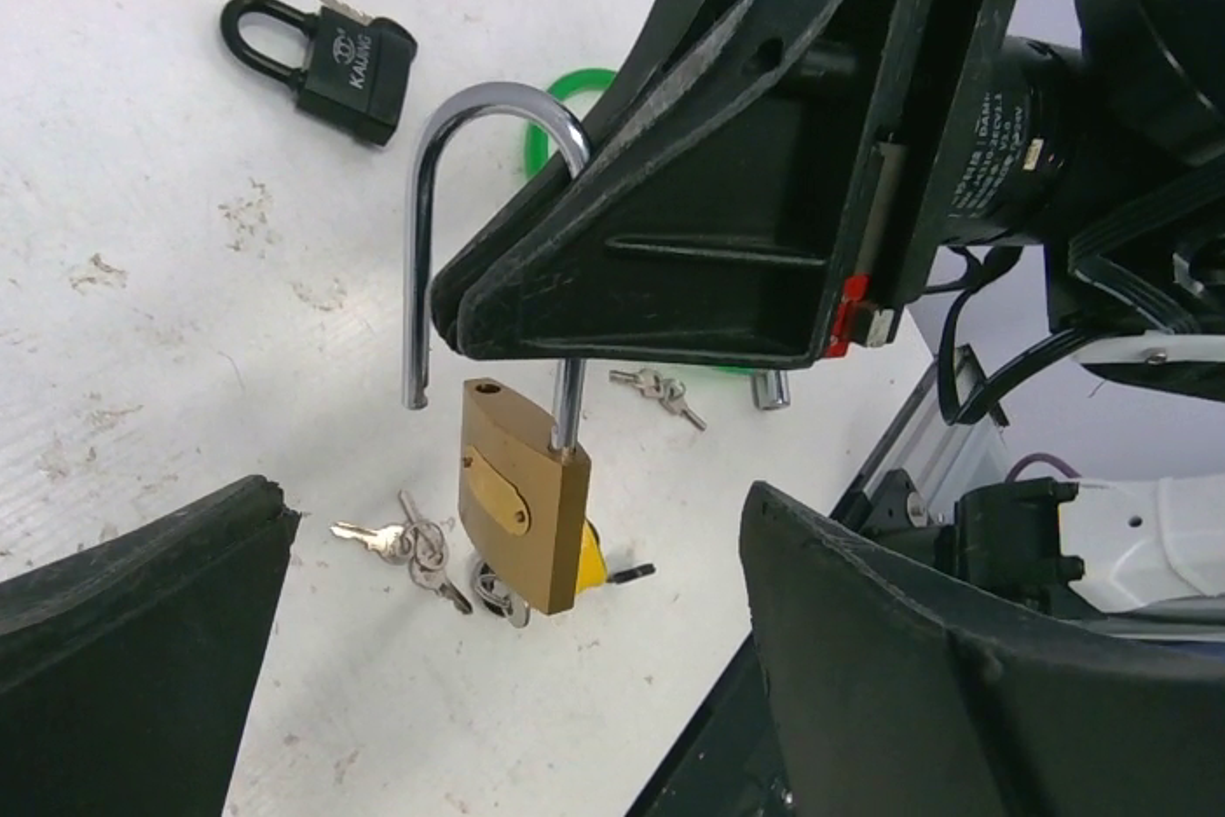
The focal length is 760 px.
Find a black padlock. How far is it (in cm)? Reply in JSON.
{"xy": [349, 84], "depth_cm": 36.1}
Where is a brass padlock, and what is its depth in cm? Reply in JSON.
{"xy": [524, 459], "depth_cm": 19.4}
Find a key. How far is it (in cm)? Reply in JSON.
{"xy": [386, 542], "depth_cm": 34.4}
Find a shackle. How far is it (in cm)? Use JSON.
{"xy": [489, 100], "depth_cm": 16.2}
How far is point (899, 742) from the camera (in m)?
0.081
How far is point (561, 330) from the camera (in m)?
0.157
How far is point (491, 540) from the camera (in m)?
0.214
